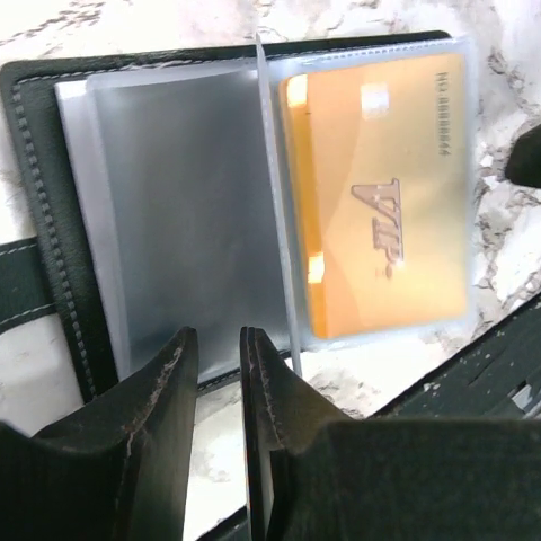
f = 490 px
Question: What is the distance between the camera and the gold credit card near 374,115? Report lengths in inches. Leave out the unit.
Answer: 5.9

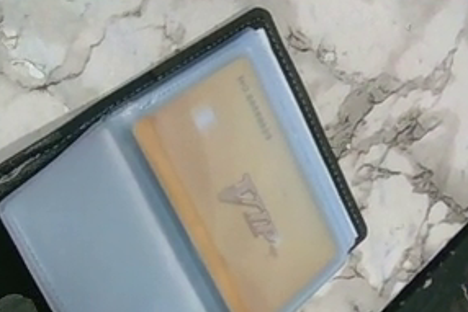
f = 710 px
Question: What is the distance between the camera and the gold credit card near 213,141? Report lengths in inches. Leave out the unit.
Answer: 9.5

